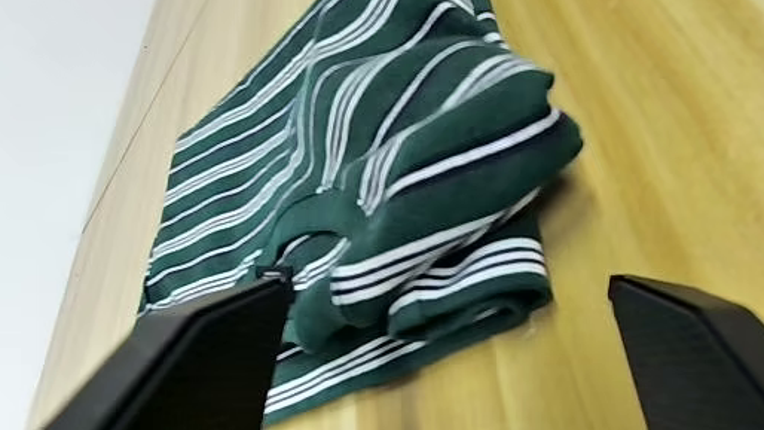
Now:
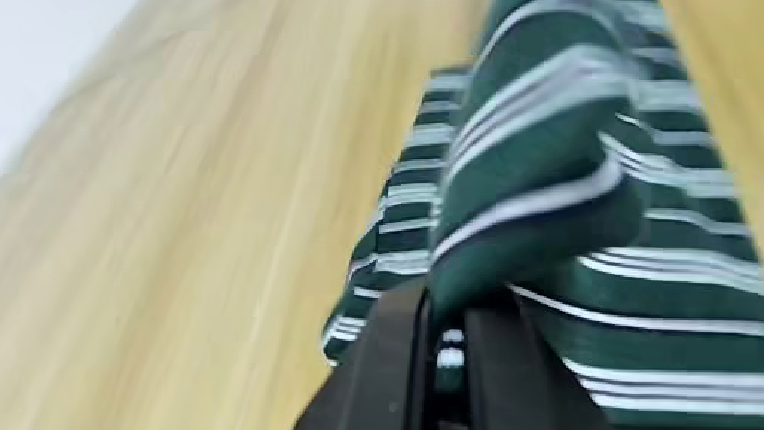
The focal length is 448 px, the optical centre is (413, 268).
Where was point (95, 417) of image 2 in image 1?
out of view
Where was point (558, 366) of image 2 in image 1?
on the gripper
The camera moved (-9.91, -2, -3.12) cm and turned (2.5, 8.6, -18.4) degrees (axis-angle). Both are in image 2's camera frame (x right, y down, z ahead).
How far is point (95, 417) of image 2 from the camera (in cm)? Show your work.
In image 1: out of view, so can't triangulate
Depth ~ 26.3 cm
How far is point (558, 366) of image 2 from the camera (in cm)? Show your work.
In image 1: it moves with the camera, so can't triangulate
Depth ~ 6.6 cm
